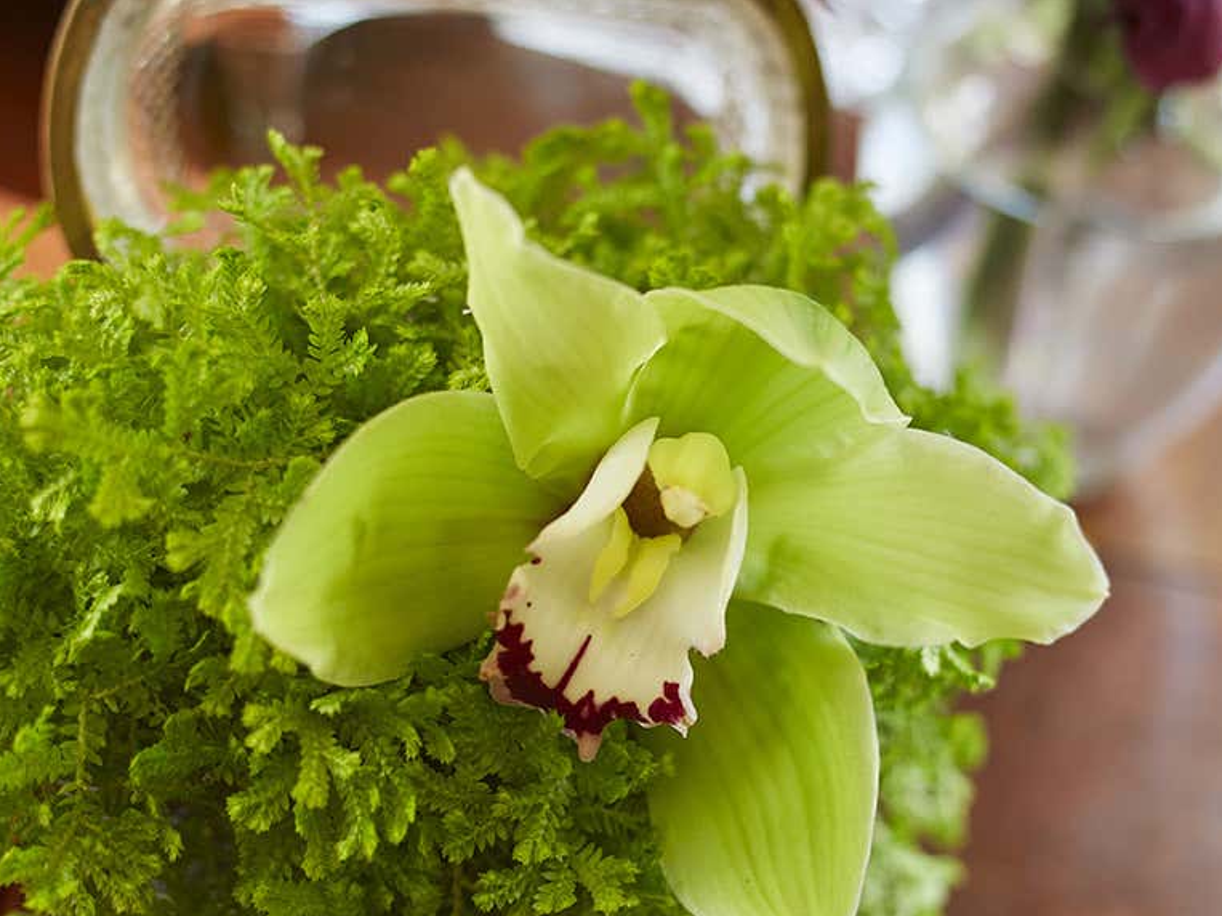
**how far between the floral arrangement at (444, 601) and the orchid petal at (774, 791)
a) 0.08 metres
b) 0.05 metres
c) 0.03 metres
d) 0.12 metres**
b

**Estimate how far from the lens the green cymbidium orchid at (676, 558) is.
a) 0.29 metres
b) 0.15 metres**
a

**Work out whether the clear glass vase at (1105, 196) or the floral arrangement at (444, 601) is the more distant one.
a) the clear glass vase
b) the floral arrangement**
a

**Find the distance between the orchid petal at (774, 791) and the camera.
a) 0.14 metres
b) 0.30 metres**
b

